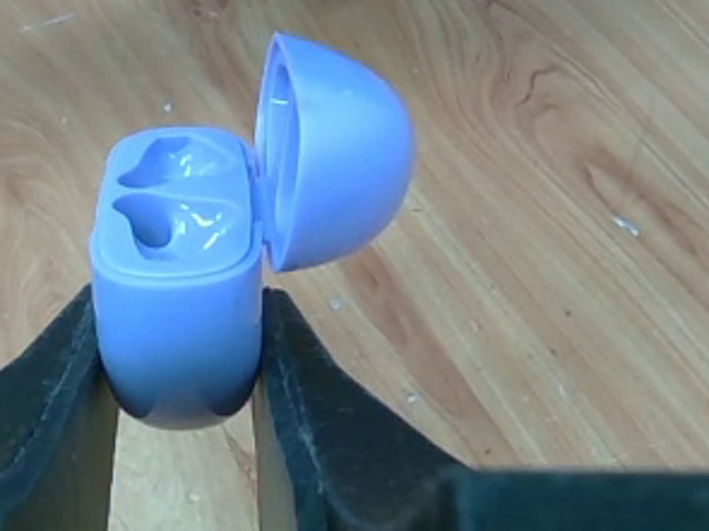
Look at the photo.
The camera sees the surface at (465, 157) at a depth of 0.343 metres.
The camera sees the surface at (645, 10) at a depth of 0.381 metres.
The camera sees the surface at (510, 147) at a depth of 0.345 metres.
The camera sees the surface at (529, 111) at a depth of 0.354 metres.
